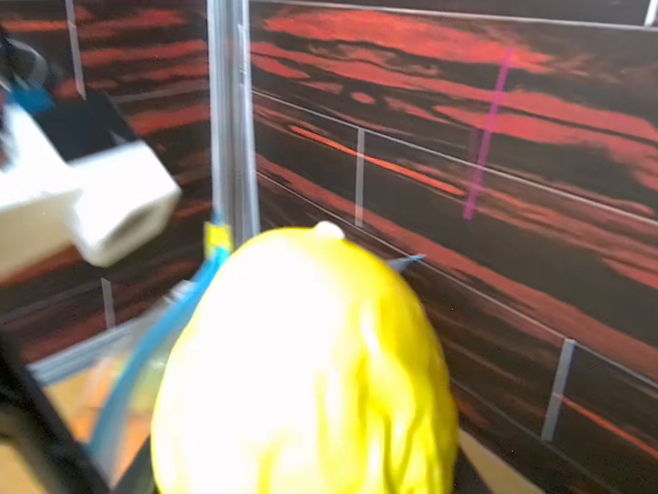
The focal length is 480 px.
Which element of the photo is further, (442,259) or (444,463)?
(442,259)

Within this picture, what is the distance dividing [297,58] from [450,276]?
281 millimetres

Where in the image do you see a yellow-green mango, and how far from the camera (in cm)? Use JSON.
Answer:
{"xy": [304, 407], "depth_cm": 7.2}

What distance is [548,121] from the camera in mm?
362

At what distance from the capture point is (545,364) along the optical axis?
1.440 ft

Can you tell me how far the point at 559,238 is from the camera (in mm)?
390

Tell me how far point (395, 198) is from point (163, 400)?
42.9 centimetres

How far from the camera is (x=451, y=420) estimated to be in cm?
8.5

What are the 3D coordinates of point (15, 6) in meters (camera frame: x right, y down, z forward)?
(-0.321, -0.229, 0.430)

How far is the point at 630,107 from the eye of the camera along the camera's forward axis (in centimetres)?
32.3

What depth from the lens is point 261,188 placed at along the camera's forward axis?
0.684 m

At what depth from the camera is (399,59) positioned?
43.7 centimetres

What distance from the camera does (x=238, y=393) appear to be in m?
0.075

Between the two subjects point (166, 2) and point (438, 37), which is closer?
point (438, 37)

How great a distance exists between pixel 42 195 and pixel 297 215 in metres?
0.510

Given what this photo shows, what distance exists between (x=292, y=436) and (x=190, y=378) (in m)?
0.019

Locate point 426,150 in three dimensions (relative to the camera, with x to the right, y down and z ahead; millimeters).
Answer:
(89, -86, 448)

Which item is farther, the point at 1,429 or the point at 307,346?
the point at 1,429
